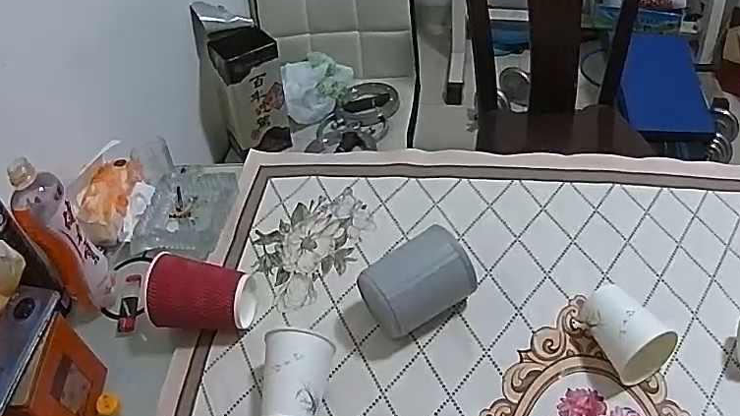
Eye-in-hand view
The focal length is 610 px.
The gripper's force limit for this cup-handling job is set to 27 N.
### camera to the red ribbed cup located at 194,291 distance pls
In cm, please. Answer in a sentence.
The depth at the red ribbed cup located at 194,291 is 61.5 centimetres.

### Give me the width of the grey cup located at 417,281, please. In cm, please. Answer in a sentence.
The grey cup located at 417,281 is roughly 11.8 centimetres across.

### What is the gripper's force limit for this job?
27 N

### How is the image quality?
Somewhat soft and grainy, but evenly lit

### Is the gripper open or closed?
The gripper isn't visible in the photo, so it can't be told.

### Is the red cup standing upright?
No, the red cup is lying on its side.

